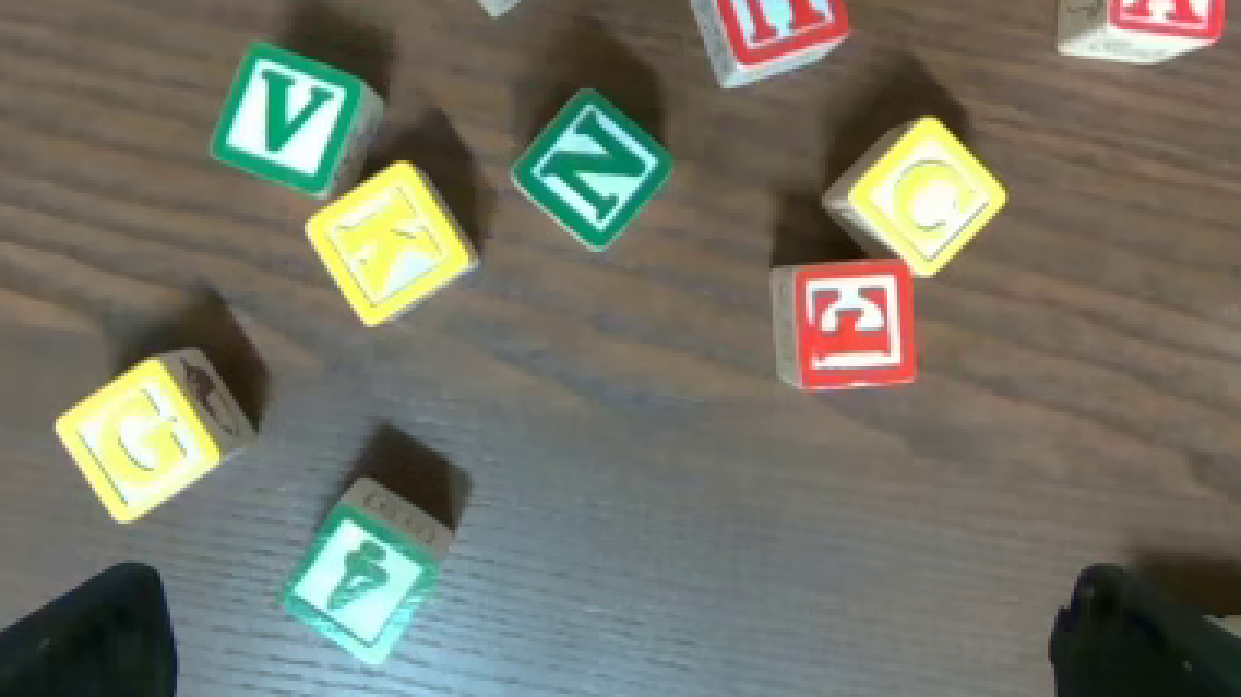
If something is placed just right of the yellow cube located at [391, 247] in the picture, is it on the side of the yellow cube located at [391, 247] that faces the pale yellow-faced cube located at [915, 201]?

yes

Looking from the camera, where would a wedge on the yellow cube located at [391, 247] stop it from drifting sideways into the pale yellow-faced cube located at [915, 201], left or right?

right

